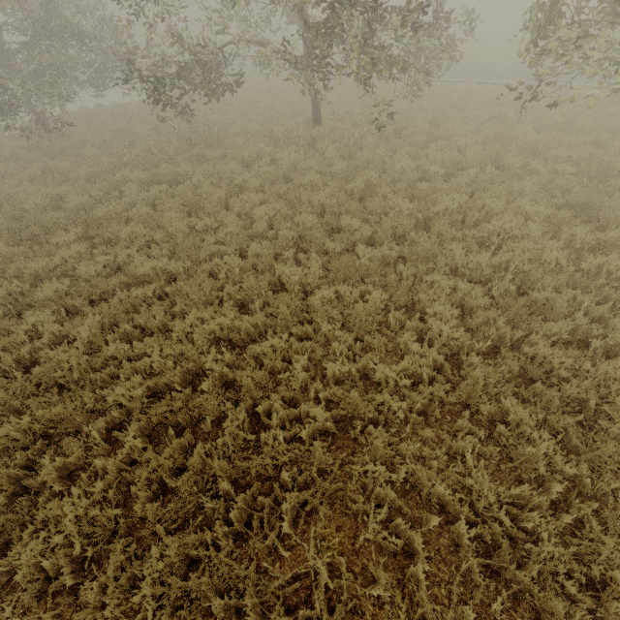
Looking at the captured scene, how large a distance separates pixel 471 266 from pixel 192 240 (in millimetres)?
5962

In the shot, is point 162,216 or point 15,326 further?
point 162,216

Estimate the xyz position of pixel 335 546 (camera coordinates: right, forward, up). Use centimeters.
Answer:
(28, 335, -256)

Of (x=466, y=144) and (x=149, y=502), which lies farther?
(x=466, y=144)

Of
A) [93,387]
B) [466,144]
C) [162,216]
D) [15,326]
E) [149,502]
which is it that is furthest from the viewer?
[466,144]

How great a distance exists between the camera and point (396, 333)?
17.8ft

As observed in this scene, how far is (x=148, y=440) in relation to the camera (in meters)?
4.42

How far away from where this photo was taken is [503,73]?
18.8 m

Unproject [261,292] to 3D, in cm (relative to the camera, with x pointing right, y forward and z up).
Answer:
(-99, 624, 36)

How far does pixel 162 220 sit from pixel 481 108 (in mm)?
14710

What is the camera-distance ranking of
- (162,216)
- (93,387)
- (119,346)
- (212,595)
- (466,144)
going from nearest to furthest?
(212,595) < (93,387) < (119,346) < (162,216) < (466,144)

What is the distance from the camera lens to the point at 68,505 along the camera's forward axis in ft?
10.6

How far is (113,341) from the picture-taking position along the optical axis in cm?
569

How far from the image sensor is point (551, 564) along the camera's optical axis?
284 centimetres

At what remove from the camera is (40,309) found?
6320mm

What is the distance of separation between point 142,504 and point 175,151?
14269 millimetres

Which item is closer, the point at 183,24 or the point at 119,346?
the point at 119,346

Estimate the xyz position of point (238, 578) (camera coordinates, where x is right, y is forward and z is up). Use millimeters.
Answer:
(-743, 3234, -2805)

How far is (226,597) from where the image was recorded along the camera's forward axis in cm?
288

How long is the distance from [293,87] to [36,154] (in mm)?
15910

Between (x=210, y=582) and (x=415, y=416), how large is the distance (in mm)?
2849

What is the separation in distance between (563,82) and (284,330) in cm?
2106

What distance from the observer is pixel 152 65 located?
11359 millimetres
